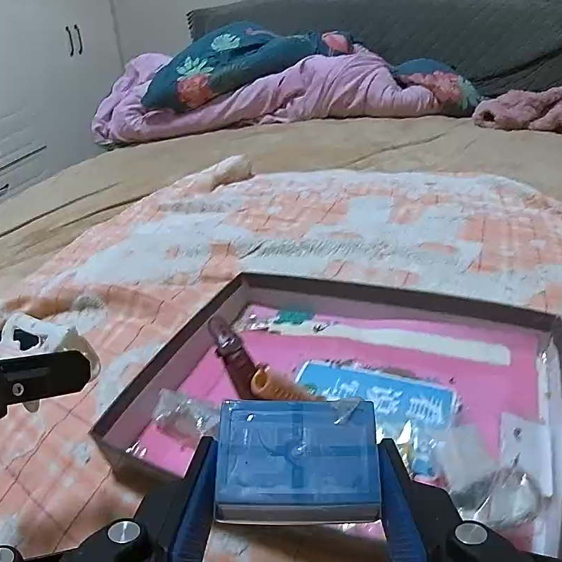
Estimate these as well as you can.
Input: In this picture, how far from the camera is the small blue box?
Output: 10.6 centimetres
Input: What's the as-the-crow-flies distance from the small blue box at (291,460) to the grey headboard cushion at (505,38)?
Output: 207.6 centimetres
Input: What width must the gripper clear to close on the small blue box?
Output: 4.1 centimetres
